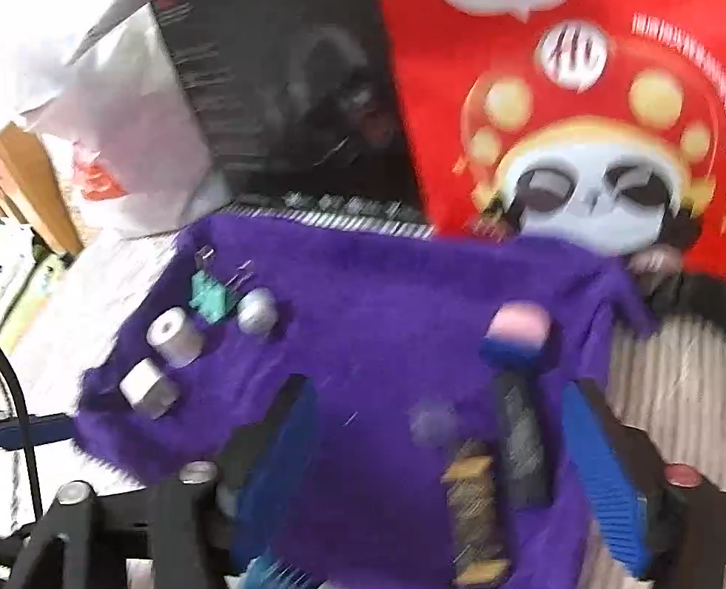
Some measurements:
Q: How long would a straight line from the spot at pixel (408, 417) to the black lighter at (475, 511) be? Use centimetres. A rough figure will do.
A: Somewhere around 7 centimetres.
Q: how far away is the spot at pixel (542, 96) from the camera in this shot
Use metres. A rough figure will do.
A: Around 0.21 metres.
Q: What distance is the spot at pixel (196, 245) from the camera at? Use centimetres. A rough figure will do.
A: The depth is 37 centimetres.
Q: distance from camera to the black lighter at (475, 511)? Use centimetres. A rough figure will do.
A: Looks like 20 centimetres.
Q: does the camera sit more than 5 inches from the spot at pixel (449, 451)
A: Yes.
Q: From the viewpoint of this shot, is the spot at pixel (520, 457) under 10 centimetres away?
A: No.
